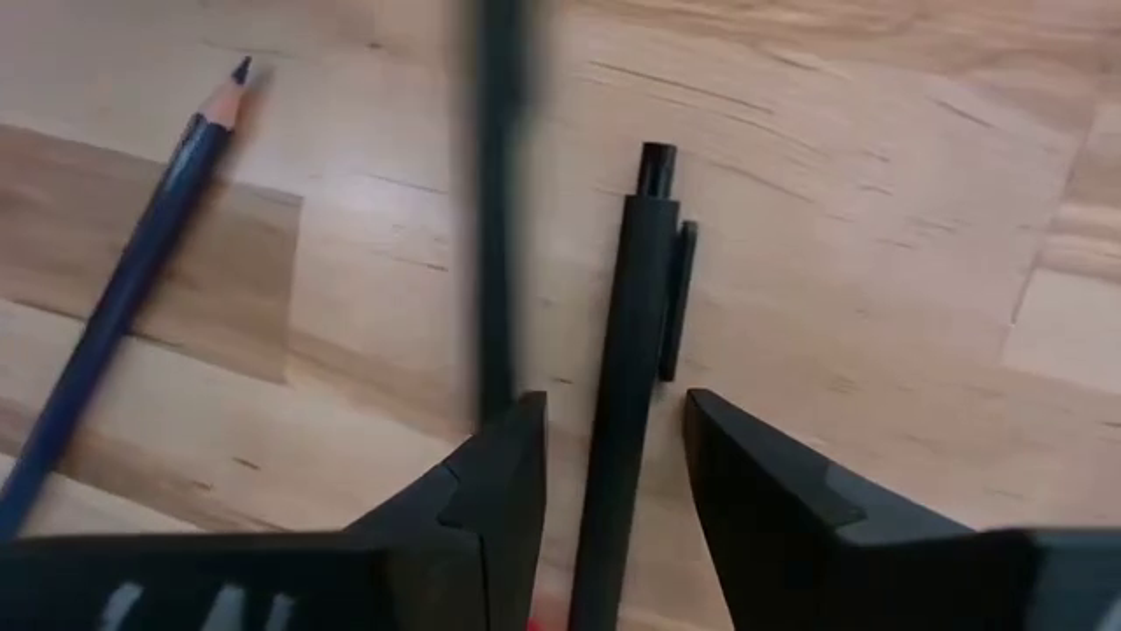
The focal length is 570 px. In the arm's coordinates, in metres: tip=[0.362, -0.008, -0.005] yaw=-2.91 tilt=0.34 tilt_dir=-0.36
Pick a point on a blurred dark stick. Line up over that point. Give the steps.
Blurred dark stick: at (500, 211)
Spot straight below the gripper: (625, 413)
Error right in the picture ≈ -0.027 m
Error up in the picture ≈ 0.038 m
Picture right, in the arm's axes = (cos(yaw), sin(yaw)) = (cos(-2.91), sin(-2.91)) = (-0.973, -0.230)
Picture up, in the arm's axes = (-sin(yaw), cos(yaw)) = (0.230, -0.973)
Move = error right × picture right + error up × picture up = -0.027 × (-0.973, -0.230) + 0.038 × (0.230, -0.973) = (0.035, -0.031) m
Goal = tip + move = (0.362, -0.008) + (0.035, -0.031) = (0.397, -0.039) m
Length of the move = √(0.035² + (-0.031)²) = 0.047 m
Lined up already (within 0.02 m)? 0.047 ≥ 0.02, so no
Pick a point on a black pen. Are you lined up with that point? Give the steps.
Black pen: at (626, 333)
Spot straight below the gripper: (625, 413)
Error right in the picture ≈ 0.000 m
Error up in the picture ≈ 0.016 m
Picture right, in the arm's axes = (cos(yaw), sin(yaw)) = (cos(-2.91), sin(-2.91)) = (-0.973, -0.230)
Picture up, in the arm's axes = (-sin(yaw), cos(yaw)) = (0.230, -0.973)
Move = error right × picture right + error up × picture up = 0.000 × (-0.973, -0.230) + 0.016 × (0.230, -0.973) = (0.004, -0.016) m
Goal = tip + move = (0.362, -0.008) + (0.004, -0.016) = (0.366, -0.024) m
Length of the move = √(0.004² + (-0.016)²) = 0.016 m
Lined up (within 0.02 m)? 0.016 < 0.02, so yes
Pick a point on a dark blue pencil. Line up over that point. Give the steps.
Dark blue pencil: at (132, 290)
Spot straight below the gripper: (625, 413)
Error right in the picture ≈ -0.118 m
Error up in the picture ≈ 0.021 m
Picture right, in the arm's axes = (cos(yaw), sin(yaw)) = (cos(-2.91), sin(-2.91)) = (-0.973, -0.230)
Picture up, in the arm's axes = (-sin(yaw), cos(yaw)) = (0.230, -0.973)
Move = error right × picture right + error up × picture up = -0.118 × (-0.973, -0.230) + 0.021 × (0.230, -0.973) = (0.120, 0.007) m
Goal = tip + move = (0.362, -0.008) + (0.120, 0.007) = (0.482, -0.001) m
Length of the move = √(0.120² + 0.007²) = 0.120 m
Lined up already (within 0.02 m)? 0.120 ≥ 0.02, so no
